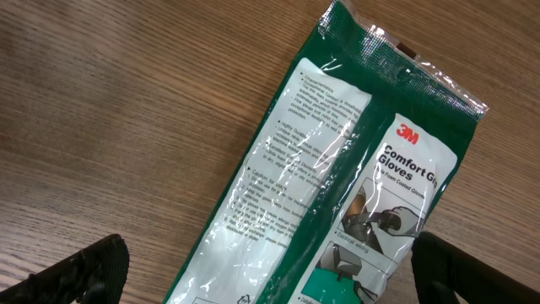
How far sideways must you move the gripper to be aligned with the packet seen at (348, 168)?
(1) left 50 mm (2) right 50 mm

(2)

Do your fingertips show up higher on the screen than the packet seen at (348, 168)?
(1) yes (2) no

(2)

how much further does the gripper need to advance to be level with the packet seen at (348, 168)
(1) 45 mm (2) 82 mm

(2)

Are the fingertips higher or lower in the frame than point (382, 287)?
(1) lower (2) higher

(2)

